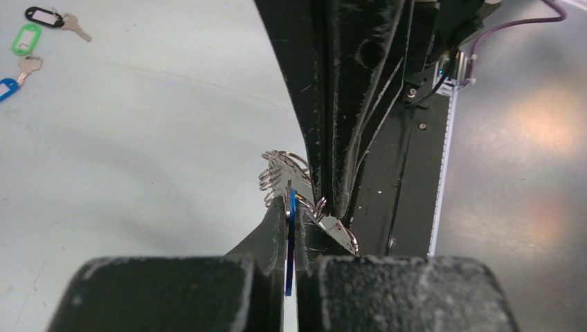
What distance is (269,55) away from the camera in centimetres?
44.9

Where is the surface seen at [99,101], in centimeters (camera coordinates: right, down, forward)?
(-25.8, -8.5, 38.7)

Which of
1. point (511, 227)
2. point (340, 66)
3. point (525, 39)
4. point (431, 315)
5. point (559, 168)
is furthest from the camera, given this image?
point (525, 39)

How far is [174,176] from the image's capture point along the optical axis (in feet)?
1.25

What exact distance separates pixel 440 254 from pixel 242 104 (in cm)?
35.0

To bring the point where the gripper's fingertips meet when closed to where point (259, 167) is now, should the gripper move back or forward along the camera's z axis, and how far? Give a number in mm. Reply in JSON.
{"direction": "forward", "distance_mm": 254}

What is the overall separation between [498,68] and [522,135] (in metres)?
0.13

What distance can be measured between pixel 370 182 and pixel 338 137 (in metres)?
0.32

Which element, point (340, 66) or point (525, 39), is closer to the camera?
point (340, 66)

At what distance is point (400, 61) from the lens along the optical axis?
0.13 meters

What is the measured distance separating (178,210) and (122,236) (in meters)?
0.07

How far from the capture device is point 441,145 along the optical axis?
0.46 m

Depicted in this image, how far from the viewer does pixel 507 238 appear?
441 mm

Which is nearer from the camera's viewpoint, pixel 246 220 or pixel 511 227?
pixel 246 220

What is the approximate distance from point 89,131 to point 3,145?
92 millimetres

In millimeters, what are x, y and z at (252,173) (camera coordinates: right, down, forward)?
(-58, 10, 399)

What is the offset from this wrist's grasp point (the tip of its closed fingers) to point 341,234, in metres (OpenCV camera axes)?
(0.025, 0.016, 0.003)

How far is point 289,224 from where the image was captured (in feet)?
0.35

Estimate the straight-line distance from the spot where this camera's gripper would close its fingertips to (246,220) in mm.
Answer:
248

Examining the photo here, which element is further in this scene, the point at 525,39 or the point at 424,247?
the point at 525,39

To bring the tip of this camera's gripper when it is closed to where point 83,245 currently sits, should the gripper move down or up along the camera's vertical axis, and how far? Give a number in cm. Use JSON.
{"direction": "down", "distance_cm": 7.4}

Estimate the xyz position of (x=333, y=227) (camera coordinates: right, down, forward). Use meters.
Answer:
(0.019, 0.031, 0.150)

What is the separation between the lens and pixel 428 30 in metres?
0.12

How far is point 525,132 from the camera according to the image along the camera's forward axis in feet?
1.62

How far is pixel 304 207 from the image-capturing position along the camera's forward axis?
0.13 metres

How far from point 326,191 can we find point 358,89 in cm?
5.0

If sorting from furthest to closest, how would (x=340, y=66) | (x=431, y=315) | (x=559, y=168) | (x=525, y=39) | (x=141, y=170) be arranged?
(x=525, y=39)
(x=559, y=168)
(x=141, y=170)
(x=340, y=66)
(x=431, y=315)
